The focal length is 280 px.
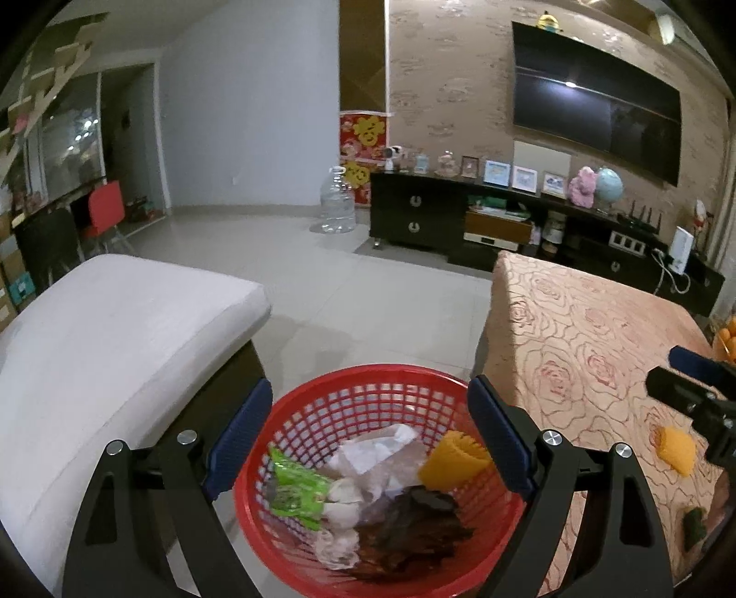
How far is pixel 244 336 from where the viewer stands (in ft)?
1.436

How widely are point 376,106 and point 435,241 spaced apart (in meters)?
0.994

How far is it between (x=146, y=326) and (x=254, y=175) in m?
2.236

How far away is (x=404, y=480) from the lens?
24.2 cm

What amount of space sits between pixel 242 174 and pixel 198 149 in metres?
0.716

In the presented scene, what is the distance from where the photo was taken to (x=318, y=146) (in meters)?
1.821

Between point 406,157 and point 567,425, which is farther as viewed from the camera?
point 406,157

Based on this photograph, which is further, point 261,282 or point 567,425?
point 261,282

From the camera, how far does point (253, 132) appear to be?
191.2 centimetres

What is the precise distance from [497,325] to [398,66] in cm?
175.2

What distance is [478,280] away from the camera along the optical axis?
1334 mm

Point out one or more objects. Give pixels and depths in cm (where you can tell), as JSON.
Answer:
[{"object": "red mesh basket", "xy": [368, 396]}, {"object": "water jug", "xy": [338, 203]}, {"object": "green wrapper", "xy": [299, 490], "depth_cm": 18.1}, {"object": "white cushioned bench", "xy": [115, 331]}, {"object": "small dark green scrap", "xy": [693, 529]}, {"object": "dark TV cabinet", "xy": [414, 221], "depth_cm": 142.2}]

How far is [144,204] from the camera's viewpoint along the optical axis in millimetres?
2736

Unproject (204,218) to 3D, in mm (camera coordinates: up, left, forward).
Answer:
(865, 1615, 2376)

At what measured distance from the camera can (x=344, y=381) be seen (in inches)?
10.07

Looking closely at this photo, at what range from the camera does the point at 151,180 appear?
101.53 inches

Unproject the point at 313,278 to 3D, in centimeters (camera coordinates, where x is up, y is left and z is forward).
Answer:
(13.0, 26.5, 134.2)

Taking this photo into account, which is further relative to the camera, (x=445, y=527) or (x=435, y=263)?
(x=435, y=263)
